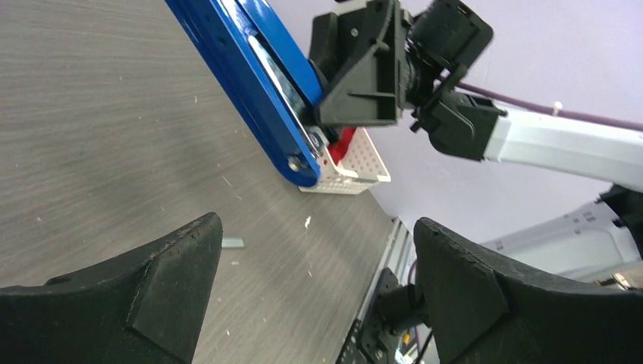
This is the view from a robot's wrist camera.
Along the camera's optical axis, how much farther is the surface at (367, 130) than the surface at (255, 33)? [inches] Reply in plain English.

Just about 22.8 inches.

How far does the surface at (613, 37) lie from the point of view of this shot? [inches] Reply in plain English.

I'd say 21.7 inches.

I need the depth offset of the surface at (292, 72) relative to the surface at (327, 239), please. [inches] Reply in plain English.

Close to -13.1 inches.

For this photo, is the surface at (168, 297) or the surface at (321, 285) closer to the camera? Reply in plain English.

That's the surface at (168, 297).

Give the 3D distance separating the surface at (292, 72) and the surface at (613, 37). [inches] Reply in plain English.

The distance is about 25.3 inches.

